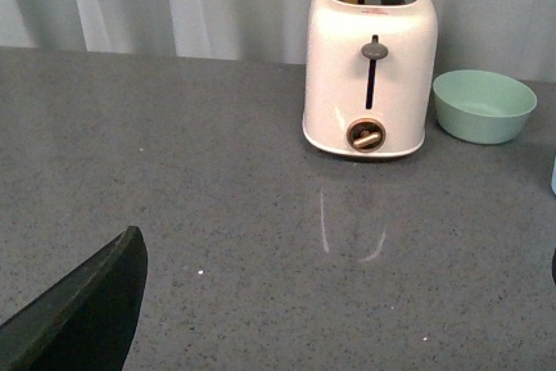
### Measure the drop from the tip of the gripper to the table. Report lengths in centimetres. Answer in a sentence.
I'd estimate 24.3 cm.

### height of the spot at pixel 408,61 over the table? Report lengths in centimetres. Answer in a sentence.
It's 12.6 cm up.

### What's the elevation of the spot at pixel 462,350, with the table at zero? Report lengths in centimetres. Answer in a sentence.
It's 0.0 cm up.

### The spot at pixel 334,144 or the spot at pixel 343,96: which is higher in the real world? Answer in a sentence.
It's the spot at pixel 343,96.

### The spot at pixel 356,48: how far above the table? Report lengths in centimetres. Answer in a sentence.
Its height is 13.7 cm.

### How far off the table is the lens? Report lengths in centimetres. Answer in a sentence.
The camera is at 31.4 cm.

